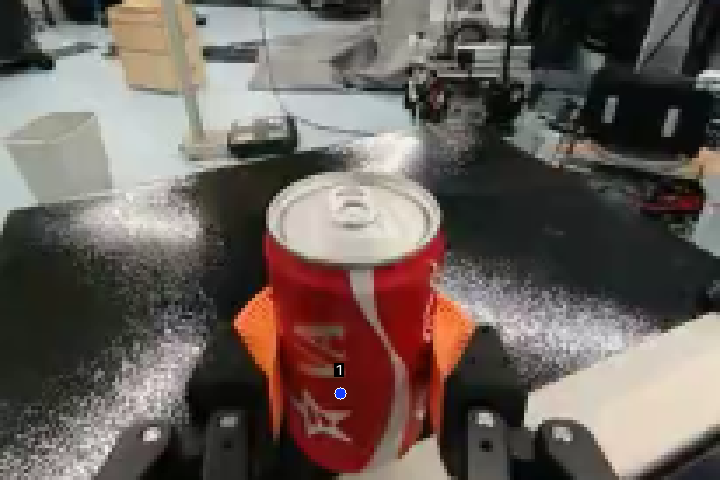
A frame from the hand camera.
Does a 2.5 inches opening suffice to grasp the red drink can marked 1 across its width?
yes

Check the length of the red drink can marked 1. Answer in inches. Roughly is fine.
4 inches

